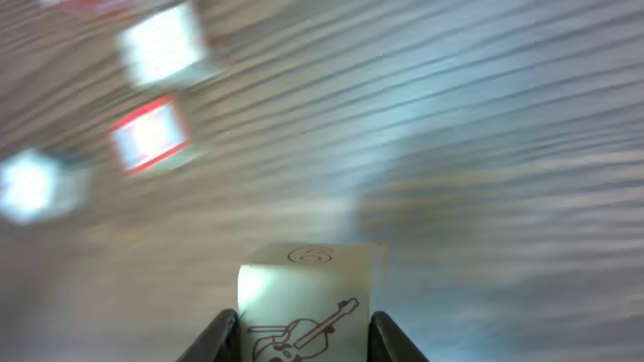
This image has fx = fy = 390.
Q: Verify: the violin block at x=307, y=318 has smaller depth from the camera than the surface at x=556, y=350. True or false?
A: true
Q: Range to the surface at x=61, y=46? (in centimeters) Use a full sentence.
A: The distance from the camera to the surface at x=61, y=46 is 24.4 centimeters.
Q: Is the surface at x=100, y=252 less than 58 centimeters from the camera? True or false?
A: true
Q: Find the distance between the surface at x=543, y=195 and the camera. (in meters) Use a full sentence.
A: The camera sees the surface at x=543, y=195 at a depth of 0.179 meters.
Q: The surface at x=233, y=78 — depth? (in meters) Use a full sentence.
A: The surface at x=233, y=78 appears at a camera distance of 0.214 meters.
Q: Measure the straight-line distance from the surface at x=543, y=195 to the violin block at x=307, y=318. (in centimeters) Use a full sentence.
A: The surface at x=543, y=195 and the violin block at x=307, y=318 are 14.2 centimeters apart.
